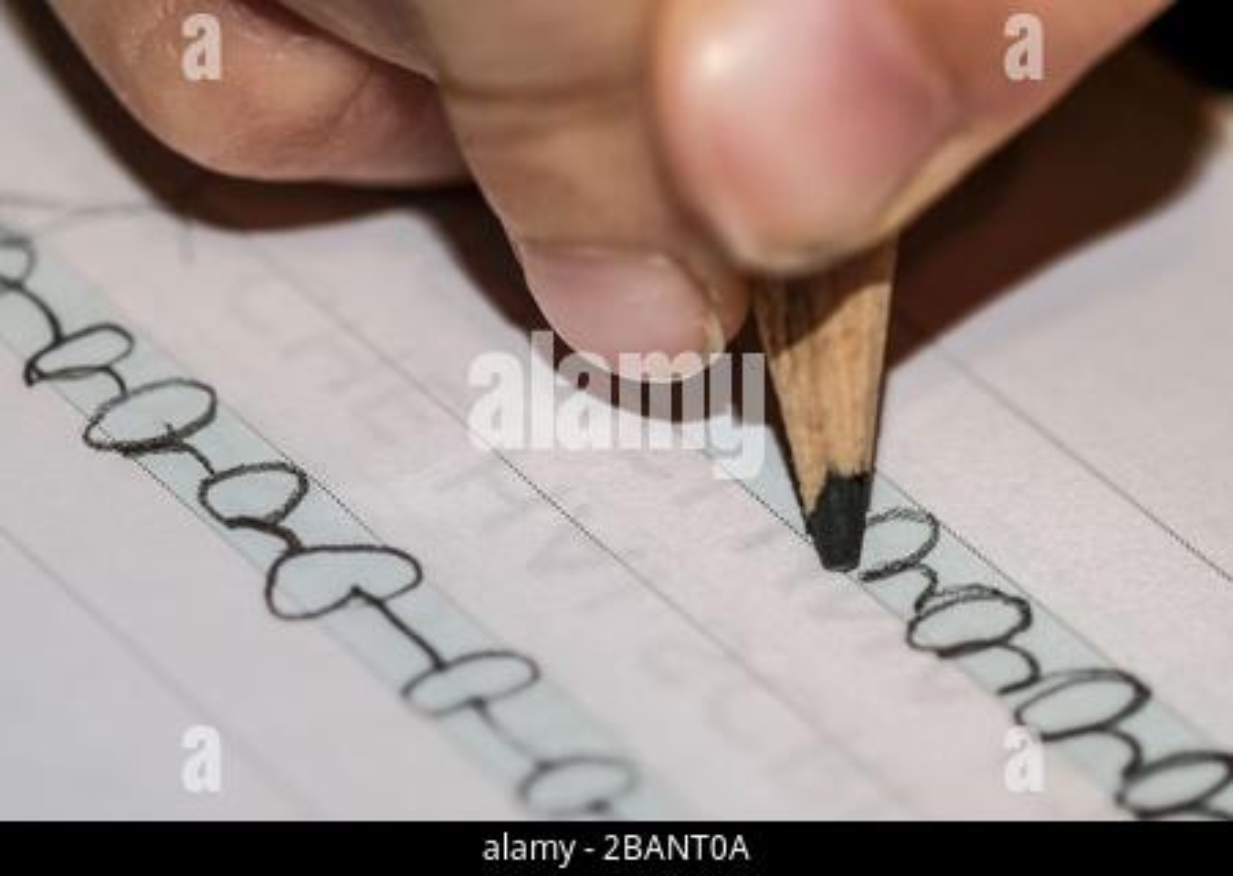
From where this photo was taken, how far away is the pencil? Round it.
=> 21 cm.
